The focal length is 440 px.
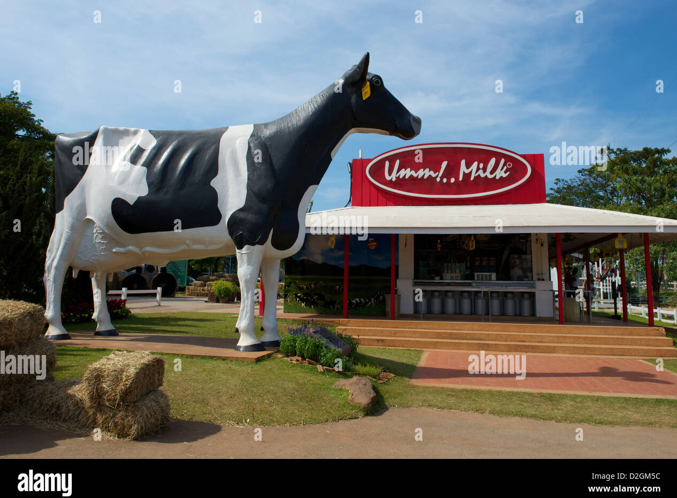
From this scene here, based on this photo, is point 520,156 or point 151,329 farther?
point 520,156

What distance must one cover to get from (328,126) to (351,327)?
606cm

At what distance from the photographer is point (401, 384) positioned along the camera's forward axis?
654 centimetres

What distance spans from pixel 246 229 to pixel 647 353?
9.29m

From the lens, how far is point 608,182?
3978 centimetres

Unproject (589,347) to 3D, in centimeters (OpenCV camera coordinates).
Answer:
(568, 223, 994)

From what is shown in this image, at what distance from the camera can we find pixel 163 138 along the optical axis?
6765 millimetres

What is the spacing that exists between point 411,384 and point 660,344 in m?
7.15

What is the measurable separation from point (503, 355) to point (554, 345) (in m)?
1.66

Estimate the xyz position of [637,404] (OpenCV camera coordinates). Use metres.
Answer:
(4.00, 2.08, 5.89)

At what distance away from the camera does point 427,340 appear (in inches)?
408

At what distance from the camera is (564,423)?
197 inches

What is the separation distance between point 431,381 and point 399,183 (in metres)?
9.62

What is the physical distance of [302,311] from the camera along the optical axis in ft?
48.3

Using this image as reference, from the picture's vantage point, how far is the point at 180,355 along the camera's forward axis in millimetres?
6202

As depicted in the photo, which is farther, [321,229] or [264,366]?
[321,229]

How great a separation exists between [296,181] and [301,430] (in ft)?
11.2

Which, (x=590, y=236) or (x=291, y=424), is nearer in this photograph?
(x=291, y=424)

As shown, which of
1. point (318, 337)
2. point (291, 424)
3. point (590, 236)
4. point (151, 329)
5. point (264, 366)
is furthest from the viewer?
point (590, 236)

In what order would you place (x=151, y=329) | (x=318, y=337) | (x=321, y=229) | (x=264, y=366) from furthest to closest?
(x=321, y=229) → (x=151, y=329) → (x=318, y=337) → (x=264, y=366)

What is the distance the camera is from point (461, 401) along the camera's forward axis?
19.0ft

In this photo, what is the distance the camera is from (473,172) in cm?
1502

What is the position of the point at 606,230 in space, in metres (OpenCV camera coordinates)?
(6.46, -0.44, 10.61)
